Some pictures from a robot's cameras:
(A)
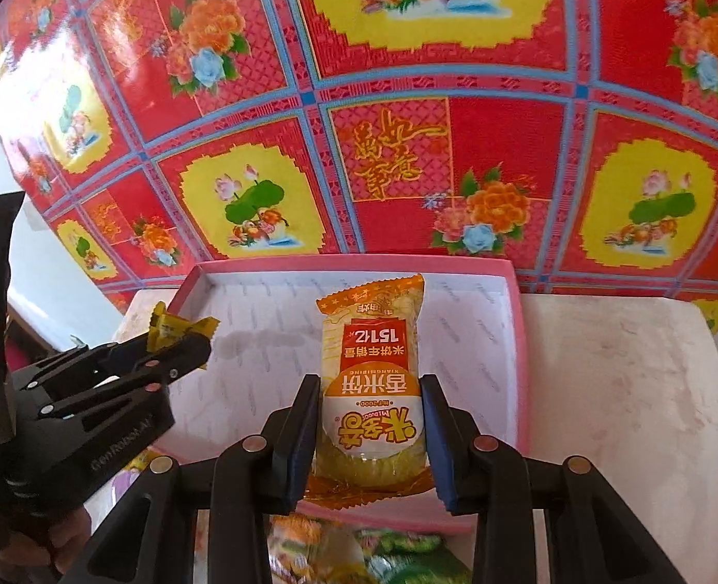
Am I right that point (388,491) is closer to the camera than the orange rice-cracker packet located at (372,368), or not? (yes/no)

yes

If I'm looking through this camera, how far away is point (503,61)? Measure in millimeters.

113 mm

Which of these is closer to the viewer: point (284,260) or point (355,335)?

point (355,335)

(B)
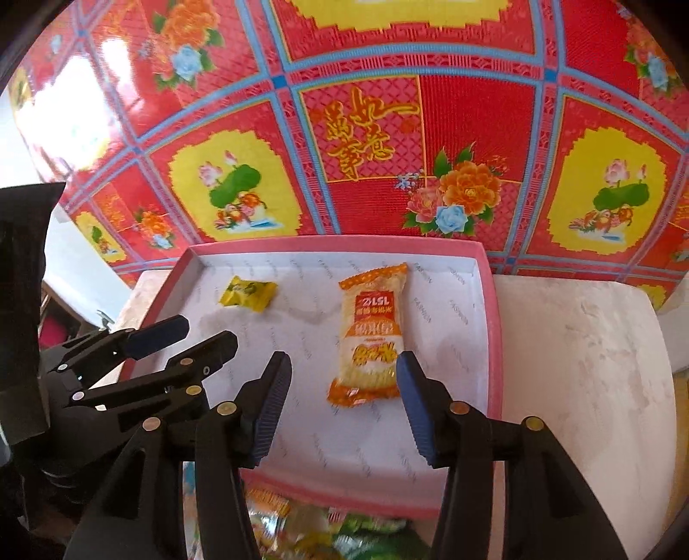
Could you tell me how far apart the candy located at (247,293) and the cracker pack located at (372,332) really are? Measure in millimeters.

108 mm

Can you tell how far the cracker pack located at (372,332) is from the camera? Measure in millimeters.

155 mm

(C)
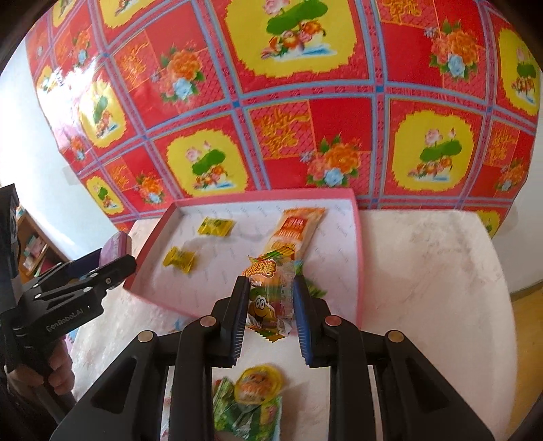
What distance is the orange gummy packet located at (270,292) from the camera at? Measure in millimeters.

109 mm

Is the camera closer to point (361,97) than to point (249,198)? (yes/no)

yes

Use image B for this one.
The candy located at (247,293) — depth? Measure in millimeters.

203 mm

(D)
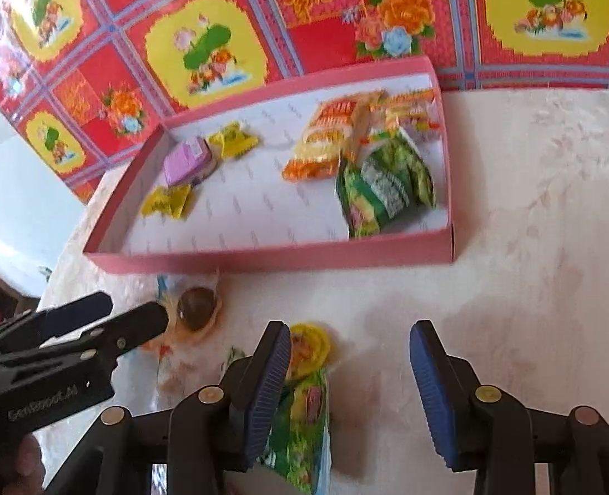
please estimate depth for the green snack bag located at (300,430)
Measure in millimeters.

118 mm

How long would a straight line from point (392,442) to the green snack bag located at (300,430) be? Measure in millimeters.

42 mm

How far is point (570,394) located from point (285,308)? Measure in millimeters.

150 mm

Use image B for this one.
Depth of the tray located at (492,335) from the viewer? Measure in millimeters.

134 mm

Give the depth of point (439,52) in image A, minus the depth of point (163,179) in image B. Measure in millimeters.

-58 mm

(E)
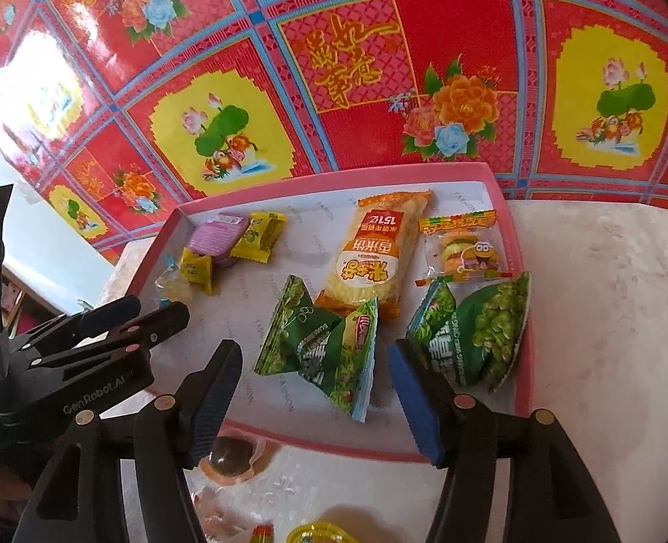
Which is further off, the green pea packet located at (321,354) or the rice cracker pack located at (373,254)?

the rice cracker pack

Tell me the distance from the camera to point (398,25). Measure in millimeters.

110 mm

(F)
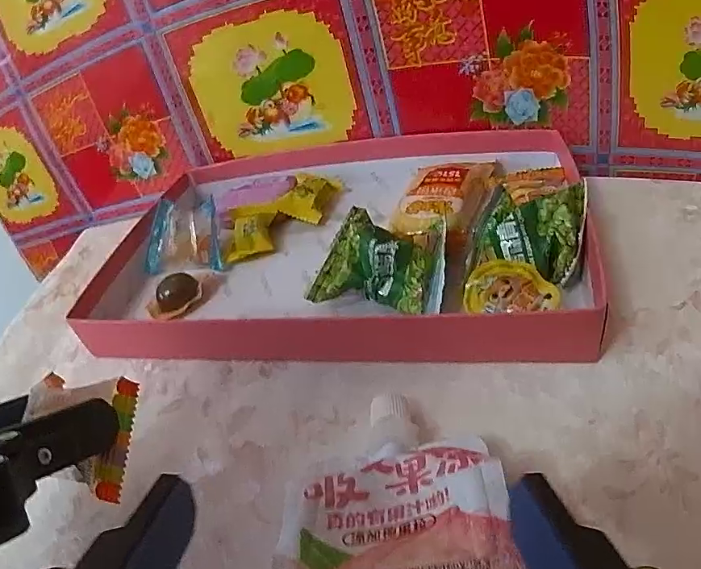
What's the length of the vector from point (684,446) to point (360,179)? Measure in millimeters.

268 mm

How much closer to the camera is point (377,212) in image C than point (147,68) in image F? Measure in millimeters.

72 mm

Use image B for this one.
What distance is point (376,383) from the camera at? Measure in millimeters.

138 mm

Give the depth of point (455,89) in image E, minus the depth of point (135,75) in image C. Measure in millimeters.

-25 mm

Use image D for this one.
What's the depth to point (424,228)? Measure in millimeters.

177 mm

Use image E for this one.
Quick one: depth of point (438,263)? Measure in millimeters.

151 mm

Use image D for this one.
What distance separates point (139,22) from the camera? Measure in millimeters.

233 mm

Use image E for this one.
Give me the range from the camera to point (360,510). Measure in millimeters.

106 mm

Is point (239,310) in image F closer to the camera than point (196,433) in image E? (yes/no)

no

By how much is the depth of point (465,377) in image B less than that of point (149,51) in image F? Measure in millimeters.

165 mm

